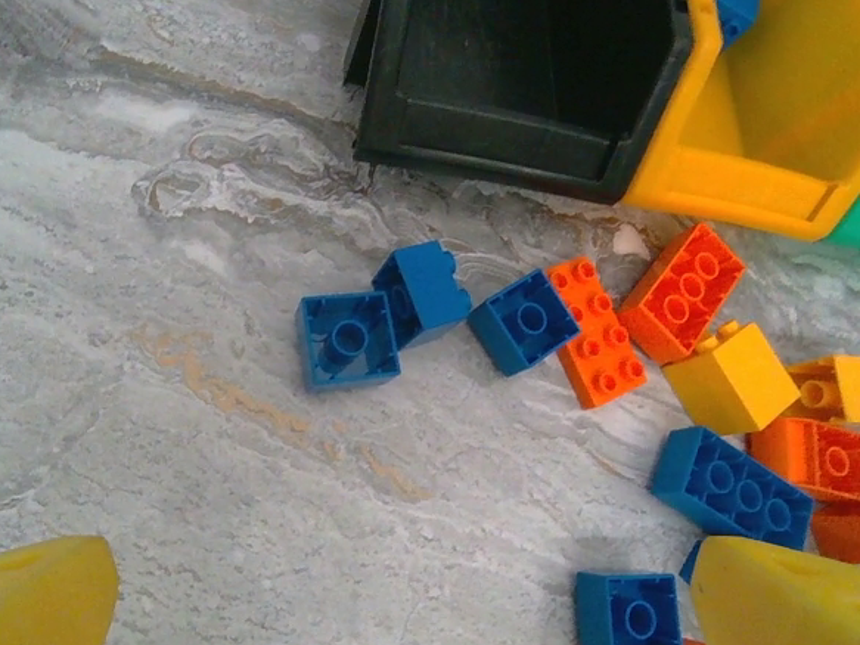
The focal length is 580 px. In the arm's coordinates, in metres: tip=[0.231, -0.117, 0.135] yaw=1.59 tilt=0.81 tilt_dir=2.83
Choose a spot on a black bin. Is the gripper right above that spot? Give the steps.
Black bin: pixel (530, 78)
Going straight down, the gripper lands at: (294, 552)
Offset right in the image ≈ 0.104 m
Offset up in the image ≈ 0.225 m
Image right, in the arm's axes = (cos(yaw), sin(yaw)) = (cos(1.59), sin(1.59)) = (-0.019, 1.000)
Image up, in the arm's axes = (-sin(yaw), cos(yaw)) = (-1.000, -0.019)
Move = offset right * image right + offset up * image up = 0.104 * (-0.019, 1.000) + 0.225 * (-1.000, -0.019) = (-0.227, 0.100) m
Target = tip + move = (0.231, -0.117) + (-0.227, 0.100) = (0.004, -0.017) m
Distance to move = sqrt((-0.227)^2 + 0.100^2) = 0.248 m
Lined up (within 0.02 m)? 0.248 >= 0.02, so no
